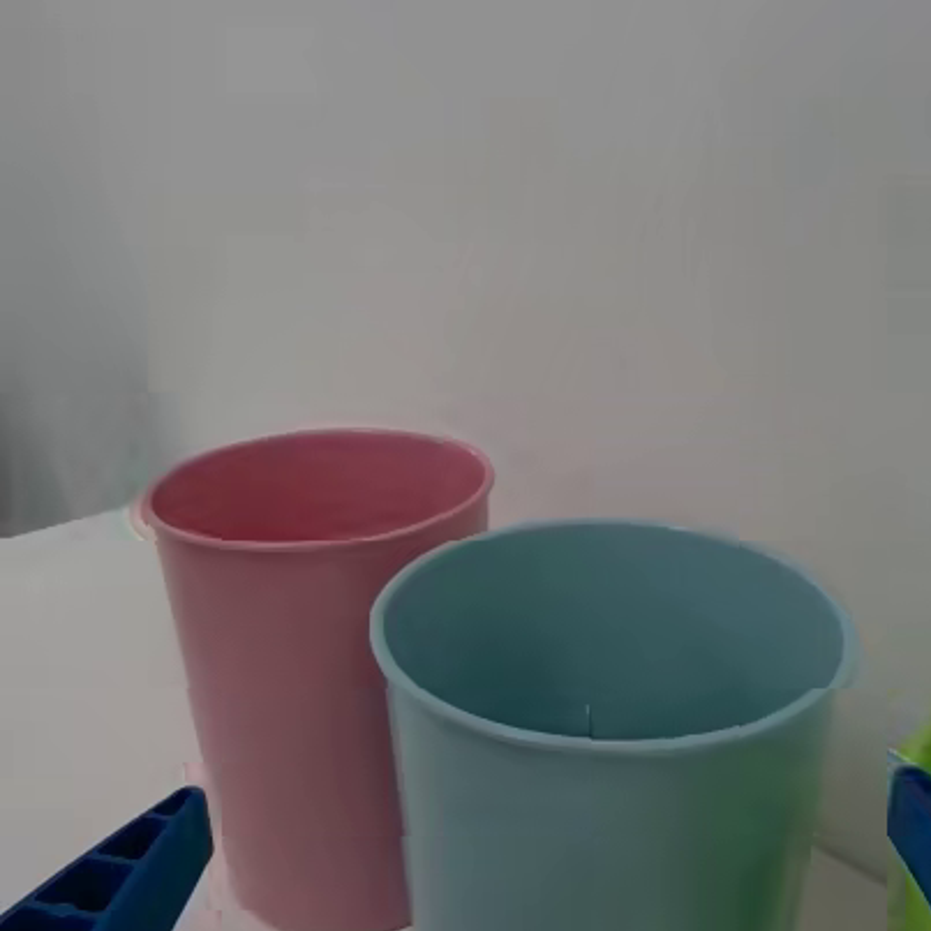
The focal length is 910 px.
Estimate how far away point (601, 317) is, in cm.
52.2
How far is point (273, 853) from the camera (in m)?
0.443
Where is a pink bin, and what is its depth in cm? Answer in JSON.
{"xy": [271, 578], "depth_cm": 37.6}
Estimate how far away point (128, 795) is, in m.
0.564
